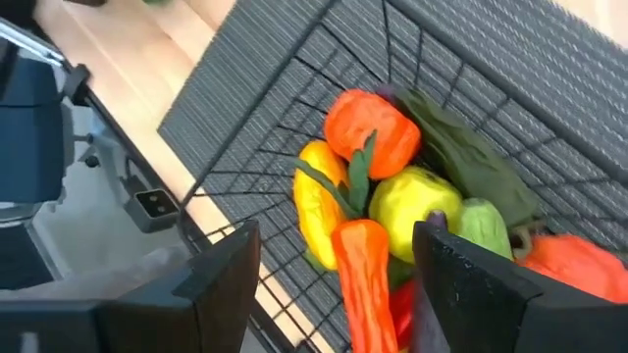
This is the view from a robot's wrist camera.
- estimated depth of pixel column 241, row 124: 21.9 centimetres
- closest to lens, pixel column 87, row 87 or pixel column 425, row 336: Pixel column 425, row 336
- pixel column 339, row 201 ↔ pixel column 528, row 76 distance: 18.4 centimetres
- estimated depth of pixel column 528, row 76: 25.2 centimetres
